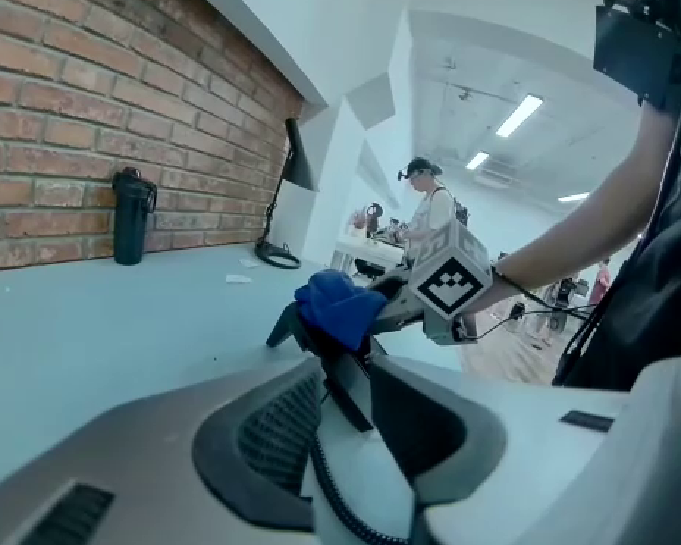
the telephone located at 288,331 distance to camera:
12.8 inches
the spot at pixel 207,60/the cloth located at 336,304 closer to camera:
the cloth located at 336,304
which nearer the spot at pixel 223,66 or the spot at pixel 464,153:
the spot at pixel 223,66
